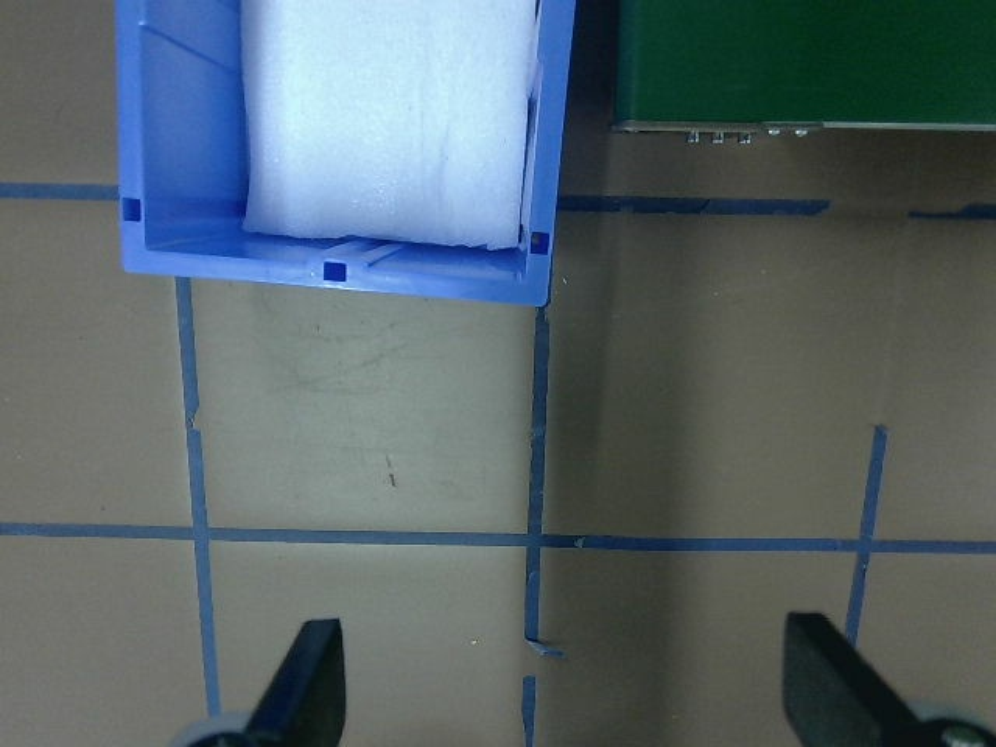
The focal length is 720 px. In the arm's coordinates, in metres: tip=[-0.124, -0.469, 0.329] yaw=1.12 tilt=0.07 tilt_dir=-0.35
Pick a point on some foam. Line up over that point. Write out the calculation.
Foam: pixel (385, 105)
Where the gripper would land: (519, 368)
Error right in the picture ≈ -0.076 m
Error up in the picture ≈ 0.166 m
Picture right, in the arm's axes = (cos(yaw), sin(yaw)) = (cos(1.12), sin(1.12)) = (0.436, 0.900)
Picture up, in the arm's axes = (-sin(yaw), cos(yaw)) = (-0.900, 0.436)
Move = error right × picture right + error up × picture up = -0.076 × (0.436, 0.900) + 0.166 × (-0.900, 0.436) = (-0.183, 0.004) m
Target = tip + move = (-0.124, -0.469) + (-0.183, 0.004) = (-0.307, -0.465) m
Length of the move = √((-0.183)² + 0.004²) = 0.183 m
Lined up to begin with (within 0.02 m)? 0.183 ≥ 0.02, so no
